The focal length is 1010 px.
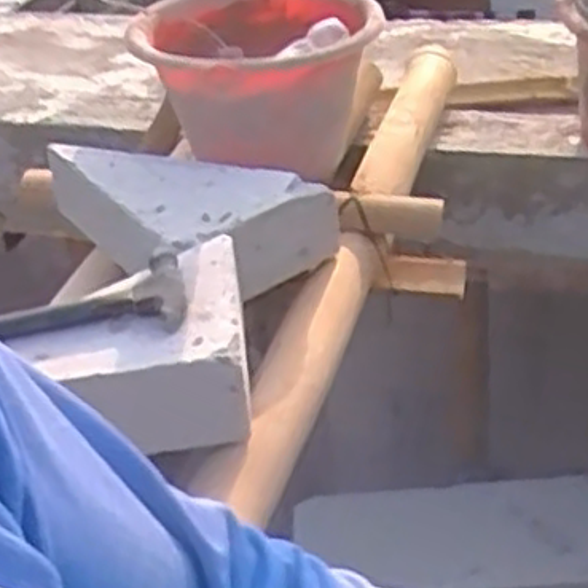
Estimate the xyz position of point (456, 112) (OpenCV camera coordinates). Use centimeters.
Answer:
(24.2, -27.0, 148.4)

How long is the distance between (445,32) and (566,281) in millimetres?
615

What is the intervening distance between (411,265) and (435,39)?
30.69 inches

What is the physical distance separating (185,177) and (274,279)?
0.14m

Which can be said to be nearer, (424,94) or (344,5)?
(344,5)

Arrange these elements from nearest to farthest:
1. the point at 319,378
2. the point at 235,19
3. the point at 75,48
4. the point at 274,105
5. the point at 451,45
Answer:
the point at 319,378 < the point at 274,105 < the point at 235,19 < the point at 451,45 < the point at 75,48

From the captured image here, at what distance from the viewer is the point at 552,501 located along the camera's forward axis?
1579mm

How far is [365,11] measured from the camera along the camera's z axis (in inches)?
45.72

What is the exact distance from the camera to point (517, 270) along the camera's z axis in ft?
4.85

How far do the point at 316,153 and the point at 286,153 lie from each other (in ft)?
0.12

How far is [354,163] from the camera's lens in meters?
1.41

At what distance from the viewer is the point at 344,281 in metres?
1.10

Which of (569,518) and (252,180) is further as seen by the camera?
(569,518)

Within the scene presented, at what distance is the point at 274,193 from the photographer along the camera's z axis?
1033mm

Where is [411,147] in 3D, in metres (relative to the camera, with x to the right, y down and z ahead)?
(0.159, -0.198, 1.348)

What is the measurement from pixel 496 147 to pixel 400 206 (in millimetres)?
330

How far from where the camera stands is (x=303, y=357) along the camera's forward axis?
38.84 inches

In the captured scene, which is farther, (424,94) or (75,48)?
(75,48)

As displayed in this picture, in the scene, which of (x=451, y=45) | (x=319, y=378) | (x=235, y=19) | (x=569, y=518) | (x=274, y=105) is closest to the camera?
(x=319, y=378)

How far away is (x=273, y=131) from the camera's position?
114.9cm

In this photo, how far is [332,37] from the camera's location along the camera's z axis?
3.686ft

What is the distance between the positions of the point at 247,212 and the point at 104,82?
1.03 meters

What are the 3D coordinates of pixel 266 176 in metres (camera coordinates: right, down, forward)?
(-0.028, -0.124, 1.055)
